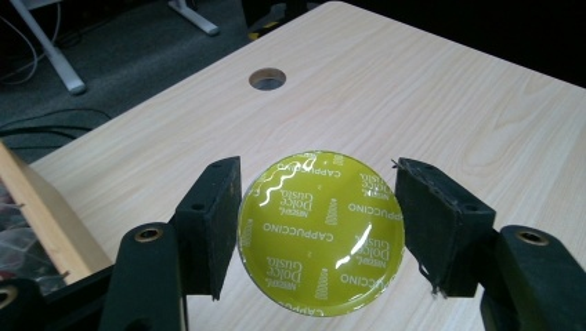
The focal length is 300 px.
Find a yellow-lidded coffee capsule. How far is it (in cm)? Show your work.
Position in the image: (322, 231)
Edge pixels: (238, 233), (402, 233)
Apparent size = 402 - 238 = 164 px
Physical size ≈ 4.8 cm
Distance = focal length * physical size / apparent size = 300 * 4.8 / 164 = 8.8 cm
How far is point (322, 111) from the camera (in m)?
0.360
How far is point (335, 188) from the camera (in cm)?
9.1
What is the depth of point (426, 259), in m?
0.083
